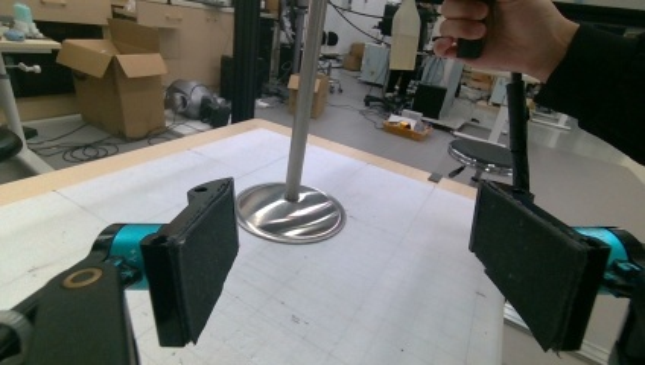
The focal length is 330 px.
Between the surface at (x=76, y=105) and the surface at (x=31, y=123), the distance is 296 mm.
The direct distance between the surface at (x=484, y=291) and the surface at (x=224, y=151) works out to 443 mm.
The surface at (x=76, y=105) appears at a camera distance of 2253 mm.
Between the surface at (x=2, y=152) and the surface at (x=400, y=271), the distance is 1098 mm.
From where the picture was taken, the surface at (x=292, y=57) is about 3659 mm away.
